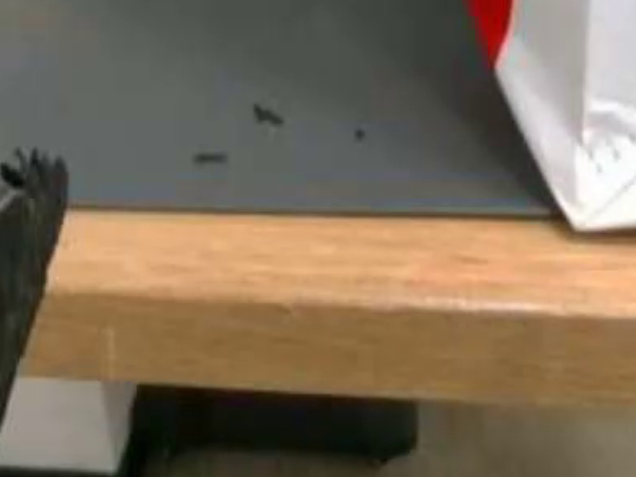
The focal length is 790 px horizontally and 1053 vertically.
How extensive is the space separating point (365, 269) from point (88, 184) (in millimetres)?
90

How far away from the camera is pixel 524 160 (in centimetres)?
23.4

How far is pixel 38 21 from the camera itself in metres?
0.344

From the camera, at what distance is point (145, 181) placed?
23.8 cm

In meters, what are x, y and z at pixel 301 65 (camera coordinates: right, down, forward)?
(-0.006, -0.049, 0.292)

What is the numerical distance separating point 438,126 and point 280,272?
3.01 inches

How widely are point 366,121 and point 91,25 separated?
14.3 centimetres

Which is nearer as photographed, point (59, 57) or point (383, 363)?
point (383, 363)

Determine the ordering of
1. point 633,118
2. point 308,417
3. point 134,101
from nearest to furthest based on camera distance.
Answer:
point 633,118 → point 134,101 → point 308,417

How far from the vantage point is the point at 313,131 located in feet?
0.841

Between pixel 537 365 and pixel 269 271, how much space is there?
0.229 ft

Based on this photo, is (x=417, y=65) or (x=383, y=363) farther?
(x=417, y=65)

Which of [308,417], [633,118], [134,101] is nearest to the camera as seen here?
[633,118]

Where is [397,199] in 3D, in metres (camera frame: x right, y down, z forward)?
(0.023, -0.009, 0.225)

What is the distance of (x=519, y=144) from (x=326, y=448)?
104.6cm

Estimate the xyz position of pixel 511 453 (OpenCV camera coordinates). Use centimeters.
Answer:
(30.8, 25.3, 125.3)

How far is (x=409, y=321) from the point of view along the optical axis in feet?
0.641

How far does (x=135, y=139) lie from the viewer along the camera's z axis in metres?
0.260

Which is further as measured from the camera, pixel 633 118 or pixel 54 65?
pixel 54 65

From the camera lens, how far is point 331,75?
11.18 inches

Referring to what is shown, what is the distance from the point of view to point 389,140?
0.248 meters

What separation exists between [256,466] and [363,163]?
1043 millimetres

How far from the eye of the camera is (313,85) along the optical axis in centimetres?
28.0
